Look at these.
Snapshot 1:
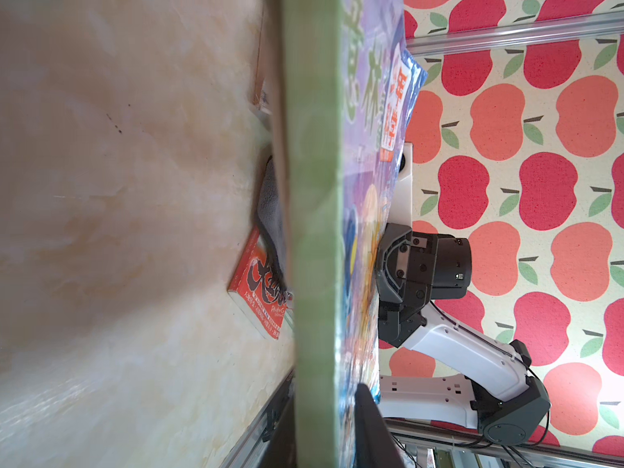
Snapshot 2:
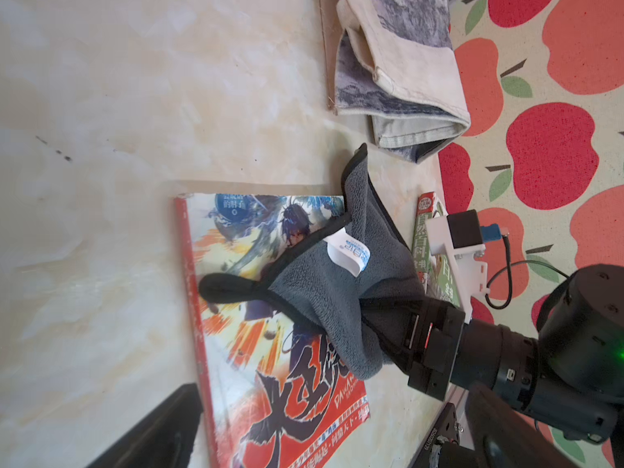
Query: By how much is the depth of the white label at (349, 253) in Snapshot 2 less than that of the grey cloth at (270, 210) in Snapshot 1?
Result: 0.152 meters.
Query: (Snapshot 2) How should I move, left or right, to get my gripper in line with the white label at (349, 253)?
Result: Right.
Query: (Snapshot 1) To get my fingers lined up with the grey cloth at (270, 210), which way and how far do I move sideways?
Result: 0.090 meters to the left.
